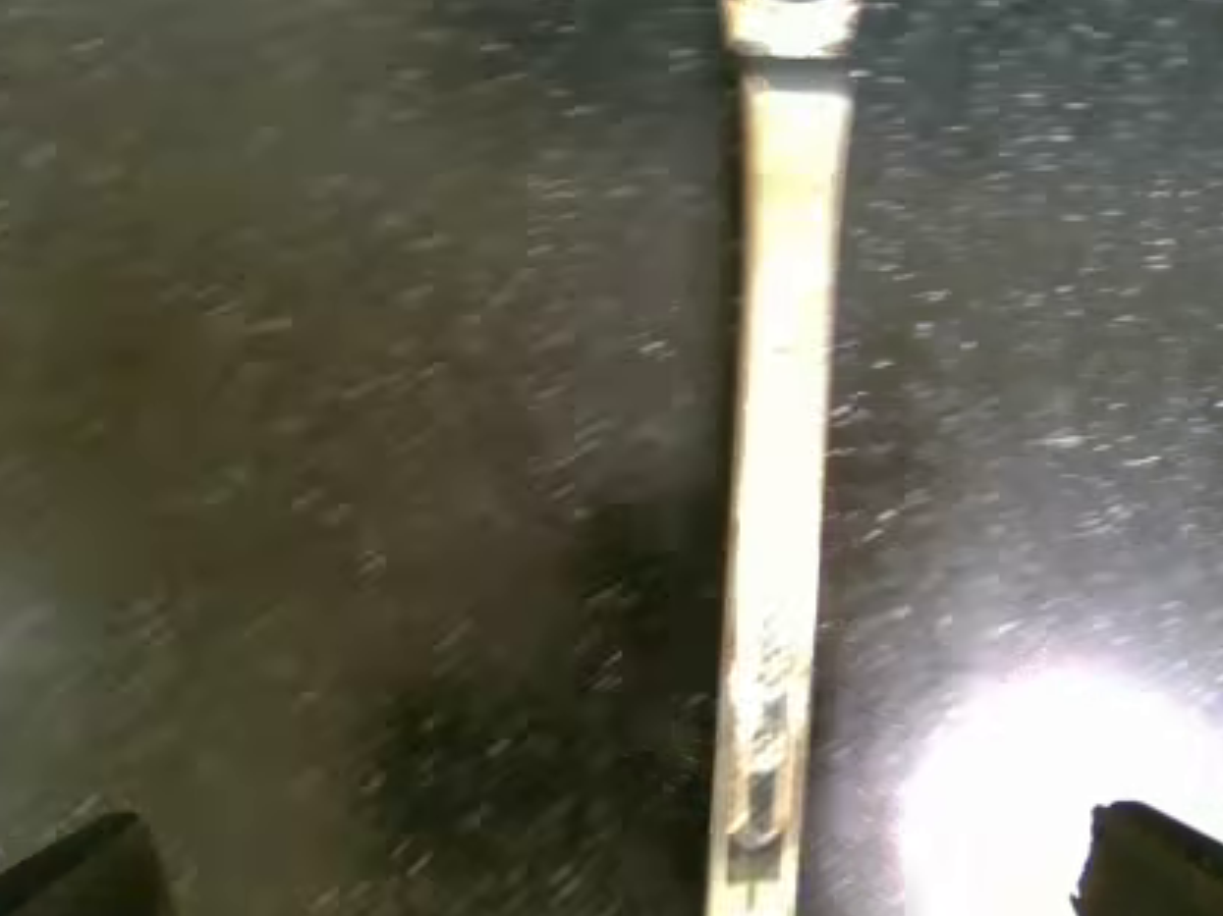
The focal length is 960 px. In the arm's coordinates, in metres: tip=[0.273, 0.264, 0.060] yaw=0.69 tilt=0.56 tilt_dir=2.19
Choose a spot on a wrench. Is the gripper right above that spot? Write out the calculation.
Wrench: at (776, 516)
Where the gripper would land: (610, 774)
Error right in the image ≈ 0.025 m
Error up in the image ≈ 0.041 m
Image right, in the arm's axes = (cos(yaw), sin(yaw)) = (cos(0.69), sin(0.69)) = (0.771, 0.637)
Image up, in the arm's axes = (-sin(yaw), cos(yaw)) = (-0.637, 0.771)
Move = error right × image right + error up × image up = 0.025 × (0.771, 0.637) + 0.041 × (-0.637, 0.771) = (-0.007, 0.048) m
Goal = tip + move = (0.273, 0.264) + (-0.007, 0.048) = (0.266, 0.312) m
Length of the move = √((-0.007)² + 0.048²) = 0.049 m
Lined up (within 0.02 m)? 0.049 ≥ 0.02, so no
